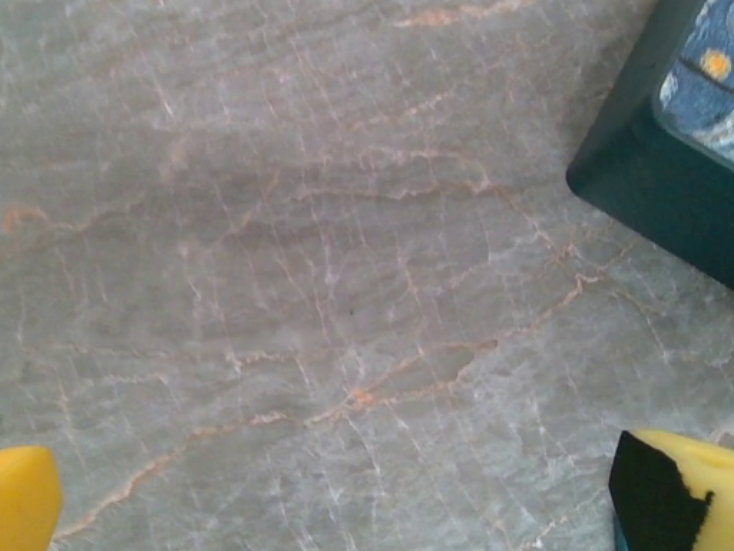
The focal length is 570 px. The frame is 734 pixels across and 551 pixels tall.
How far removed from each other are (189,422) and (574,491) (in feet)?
0.568

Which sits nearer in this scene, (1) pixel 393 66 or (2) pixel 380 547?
(2) pixel 380 547

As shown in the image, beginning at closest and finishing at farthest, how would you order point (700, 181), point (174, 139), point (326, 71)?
point (700, 181) < point (174, 139) < point (326, 71)

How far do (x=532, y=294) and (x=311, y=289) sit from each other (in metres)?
0.107

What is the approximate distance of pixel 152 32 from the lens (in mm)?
284

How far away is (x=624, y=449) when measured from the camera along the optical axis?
0.096 metres

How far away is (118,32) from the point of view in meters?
0.281

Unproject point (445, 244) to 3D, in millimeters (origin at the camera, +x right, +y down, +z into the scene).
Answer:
(38, -15, 280)

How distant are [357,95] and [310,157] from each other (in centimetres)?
4.4

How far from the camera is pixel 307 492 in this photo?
244 mm

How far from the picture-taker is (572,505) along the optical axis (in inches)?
10.24

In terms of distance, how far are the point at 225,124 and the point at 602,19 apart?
22.5cm

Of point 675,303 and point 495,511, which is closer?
point 495,511

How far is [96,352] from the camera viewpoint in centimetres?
24.4

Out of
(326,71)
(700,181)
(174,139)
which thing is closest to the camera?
(700,181)

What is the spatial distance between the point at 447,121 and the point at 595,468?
0.182m

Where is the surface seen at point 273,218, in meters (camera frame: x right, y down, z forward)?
(-0.046, -0.028, 0.270)

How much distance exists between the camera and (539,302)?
28.1 centimetres

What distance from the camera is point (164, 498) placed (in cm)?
23.5

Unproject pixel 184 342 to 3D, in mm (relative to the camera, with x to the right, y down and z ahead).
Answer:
(-83, 30, 251)

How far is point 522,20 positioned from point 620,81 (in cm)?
6.3

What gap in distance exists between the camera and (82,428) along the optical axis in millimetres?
236

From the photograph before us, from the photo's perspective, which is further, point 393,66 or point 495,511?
point 393,66
